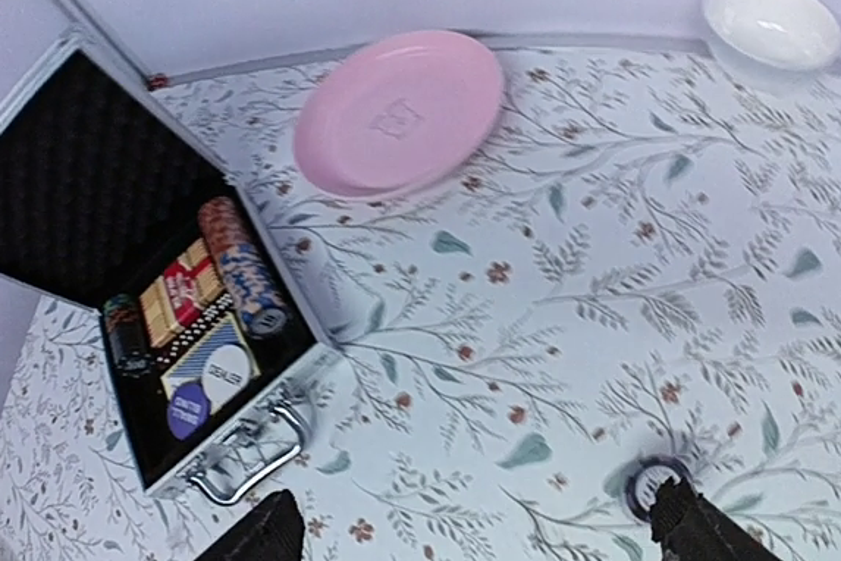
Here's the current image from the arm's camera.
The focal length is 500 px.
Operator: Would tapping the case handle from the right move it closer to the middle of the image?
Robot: no
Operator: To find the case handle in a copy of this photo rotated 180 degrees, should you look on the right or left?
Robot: right
